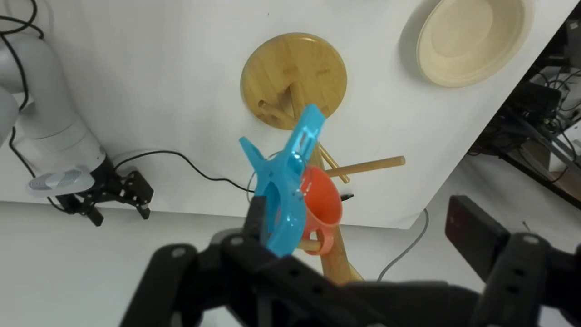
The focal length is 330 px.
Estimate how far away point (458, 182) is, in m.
1.111
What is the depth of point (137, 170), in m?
0.576
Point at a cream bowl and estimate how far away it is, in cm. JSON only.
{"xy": [472, 41], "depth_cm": 49.4}
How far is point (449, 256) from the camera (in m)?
0.831
